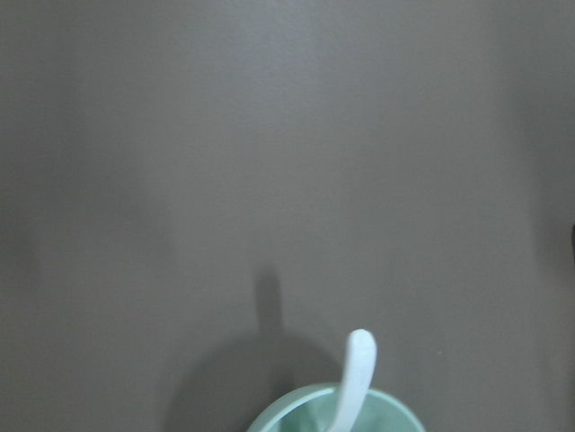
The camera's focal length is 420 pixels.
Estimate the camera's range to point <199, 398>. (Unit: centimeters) Estimated at 26.7 centimeters.
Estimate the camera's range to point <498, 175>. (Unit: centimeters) Estimated at 36.1 centimeters.
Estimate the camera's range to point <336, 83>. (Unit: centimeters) Estimated at 31.3 centimeters.
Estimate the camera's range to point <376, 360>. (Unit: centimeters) Estimated at 31.1 centimeters.
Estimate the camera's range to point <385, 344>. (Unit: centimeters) Estimated at 31.4 centimeters.
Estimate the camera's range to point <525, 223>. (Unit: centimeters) Estimated at 36.8 centimeters.
